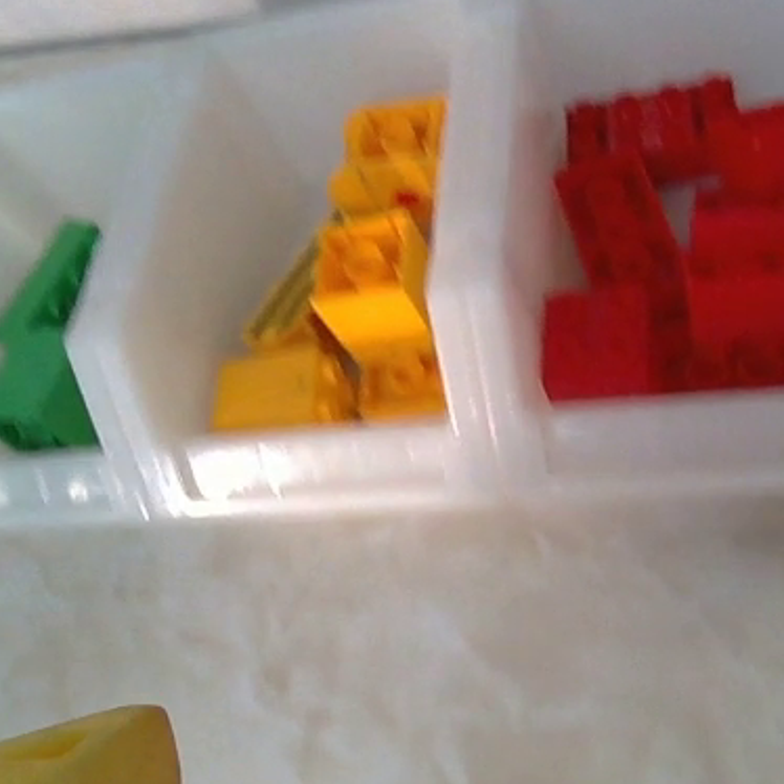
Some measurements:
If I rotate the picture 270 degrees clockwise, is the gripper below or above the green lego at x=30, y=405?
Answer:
above
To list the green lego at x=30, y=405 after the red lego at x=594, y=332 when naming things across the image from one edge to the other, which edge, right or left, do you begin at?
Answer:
right
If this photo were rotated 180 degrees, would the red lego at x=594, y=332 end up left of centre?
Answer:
yes
